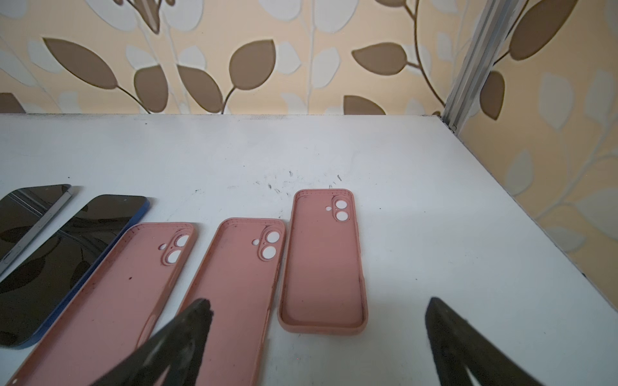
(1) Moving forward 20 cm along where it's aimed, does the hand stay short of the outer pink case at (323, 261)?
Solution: no
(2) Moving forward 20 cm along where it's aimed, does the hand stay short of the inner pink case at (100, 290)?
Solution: no
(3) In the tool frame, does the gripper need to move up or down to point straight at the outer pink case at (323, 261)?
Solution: In the gripper frame, pointing straight at the outer pink case at (323, 261) requires the gripper to move down.
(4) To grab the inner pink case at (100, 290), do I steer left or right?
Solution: Pretty sure it's left.
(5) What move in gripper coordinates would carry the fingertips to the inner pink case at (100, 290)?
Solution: The gripper should go 19.3 cm left, 7.7 cm down and 7.5 cm forward.
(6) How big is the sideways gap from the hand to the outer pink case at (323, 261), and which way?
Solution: 0.8 cm right, roughly.
